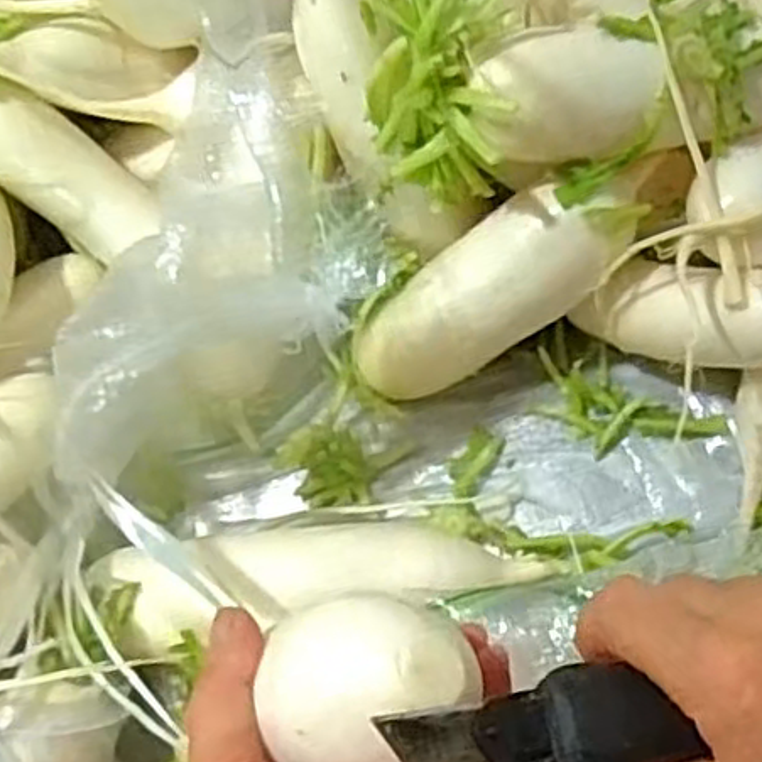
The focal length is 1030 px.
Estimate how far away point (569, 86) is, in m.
0.443
